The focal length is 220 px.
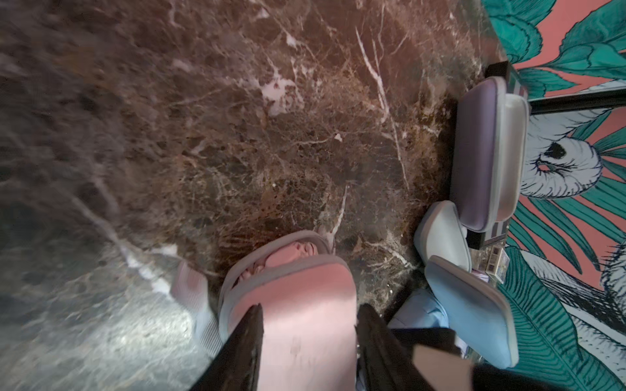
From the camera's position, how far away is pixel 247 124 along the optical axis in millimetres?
142

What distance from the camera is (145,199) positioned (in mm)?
114

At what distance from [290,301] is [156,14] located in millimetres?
150

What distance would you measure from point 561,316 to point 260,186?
2.664 ft

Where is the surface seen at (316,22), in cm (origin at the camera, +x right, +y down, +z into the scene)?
(0.7, -11.6, 16.3)

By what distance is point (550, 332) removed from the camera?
0.545m

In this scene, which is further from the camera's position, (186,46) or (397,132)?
(397,132)

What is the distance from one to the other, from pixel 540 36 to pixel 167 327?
69.7cm

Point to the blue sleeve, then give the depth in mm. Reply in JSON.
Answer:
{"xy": [470, 305], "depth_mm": 222}

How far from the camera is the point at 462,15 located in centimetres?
29.5

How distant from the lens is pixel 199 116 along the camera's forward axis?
125mm

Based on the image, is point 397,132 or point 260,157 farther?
point 397,132

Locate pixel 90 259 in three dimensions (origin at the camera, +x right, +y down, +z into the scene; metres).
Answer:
(-0.103, 0.031, 0.104)

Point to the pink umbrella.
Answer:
(287, 253)

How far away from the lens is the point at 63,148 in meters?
0.095

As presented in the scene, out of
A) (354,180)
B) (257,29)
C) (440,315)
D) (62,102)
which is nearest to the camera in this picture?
(62,102)

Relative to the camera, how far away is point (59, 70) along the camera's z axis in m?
0.092

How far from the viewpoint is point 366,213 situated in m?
0.222
